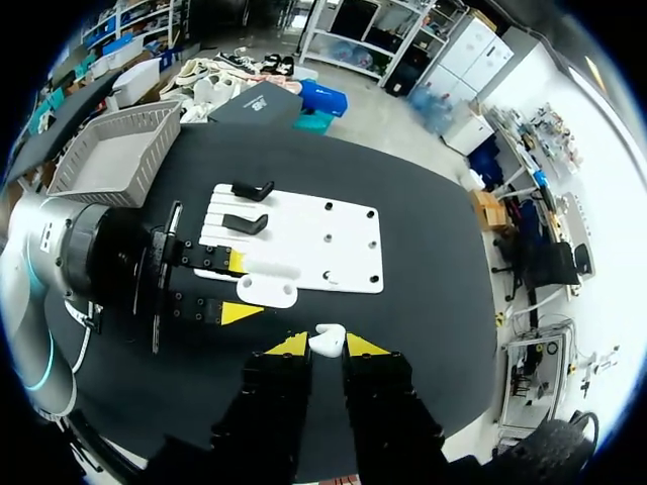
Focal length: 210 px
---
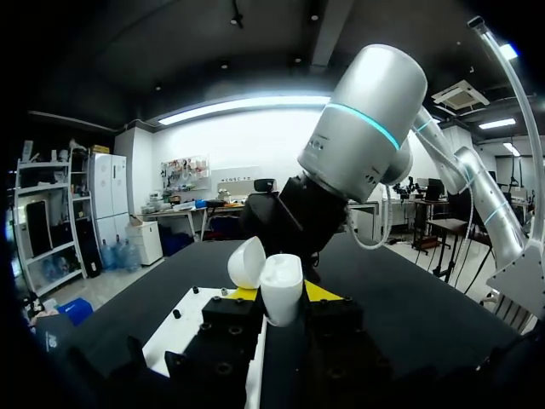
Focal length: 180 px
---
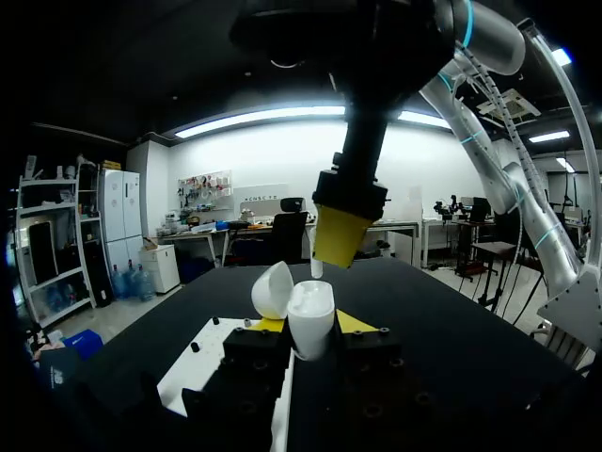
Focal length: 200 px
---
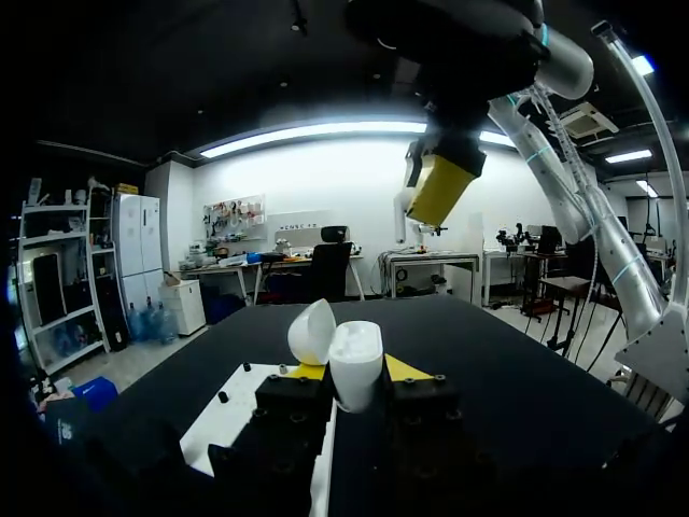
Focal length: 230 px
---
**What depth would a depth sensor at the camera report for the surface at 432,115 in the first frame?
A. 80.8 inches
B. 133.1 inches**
A

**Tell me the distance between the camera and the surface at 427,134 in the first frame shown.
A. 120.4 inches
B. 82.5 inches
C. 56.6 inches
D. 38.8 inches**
B

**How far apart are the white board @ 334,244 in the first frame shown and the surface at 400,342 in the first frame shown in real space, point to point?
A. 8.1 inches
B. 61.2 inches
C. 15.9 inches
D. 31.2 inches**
A

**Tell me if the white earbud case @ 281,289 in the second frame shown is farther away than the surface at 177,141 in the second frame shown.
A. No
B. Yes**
A

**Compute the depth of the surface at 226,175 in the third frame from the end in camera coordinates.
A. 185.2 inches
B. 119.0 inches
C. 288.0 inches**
B

